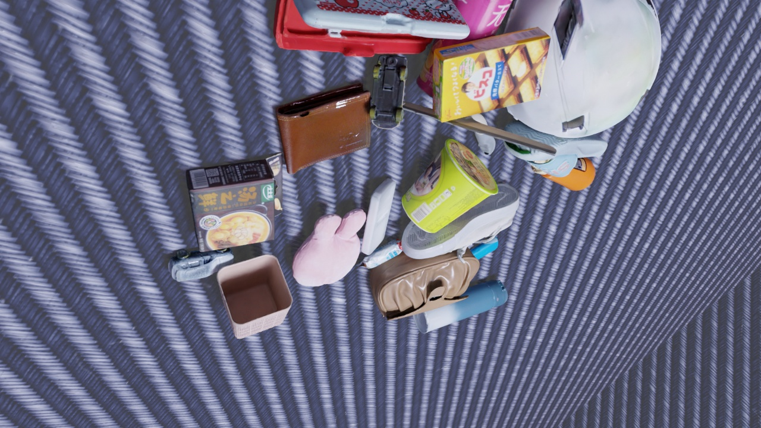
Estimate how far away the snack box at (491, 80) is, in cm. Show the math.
Opposite edges: (433, 86), (546, 60)
Real size across the view ≈ 14.2 cm
Size in pixels = sqrt((546 - 433)^2 + (86 - 60)^2) = 116 px
Focal length ≈ 550 px
Distance = focal length * real size / size in pixels = 550 * 14.2 / 116 = 67.3 cm
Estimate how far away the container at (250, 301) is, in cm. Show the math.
Opposite edges: (243, 261), (266, 330)
Real size across the view ≈ 11.0 cm
Size in pixels = sqrt((266 - 243)^2 + (330 - 261)^2) = 73 px
Distance = focal length * real size / size in pixels = 550 * 11.0 / 73 = 82.9 cm
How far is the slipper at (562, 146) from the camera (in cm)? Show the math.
Opposite edges: (504, 129), (606, 149)
Real size across the view ≈ 17.1 cm
Size in pixels = sqrt((606 - 504)^2 + (149 - 129)^2) = 104 px
Distance = focal length * real size / size in pixels = 550 * 17.1 / 104 = 90.4 cm
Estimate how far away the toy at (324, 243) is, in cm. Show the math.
Opposite edges: (358, 208), (307, 286)
Real size across the view ≈ 14.7 cm
Size in pixels = sqrt((358 - 307)^2 + (286 - 208)^2) = 93 px
Distance = focal length * real size / size in pixels = 550 * 14.7 / 93 = 86.9 cm
